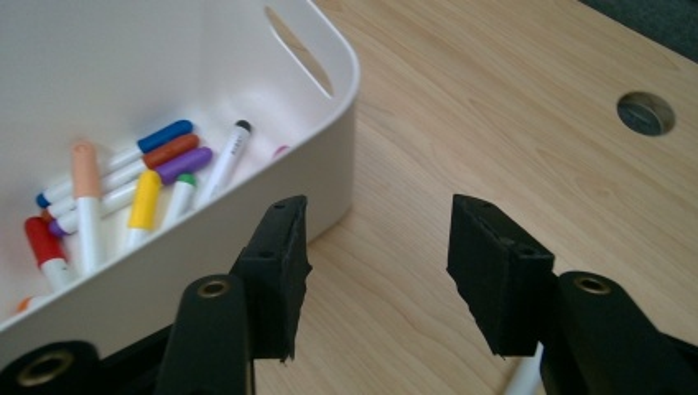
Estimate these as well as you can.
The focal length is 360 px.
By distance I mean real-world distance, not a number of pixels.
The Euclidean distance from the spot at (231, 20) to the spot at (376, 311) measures 24.3 centimetres.
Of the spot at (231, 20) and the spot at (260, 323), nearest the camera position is the spot at (260, 323).
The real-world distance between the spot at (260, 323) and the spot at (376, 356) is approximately 20.0 centimetres.
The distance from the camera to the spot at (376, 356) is 25.1 centimetres.
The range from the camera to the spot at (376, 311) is 26.2 centimetres.
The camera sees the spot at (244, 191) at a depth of 15.1 centimetres.
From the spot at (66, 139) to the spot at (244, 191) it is 21.7 centimetres.
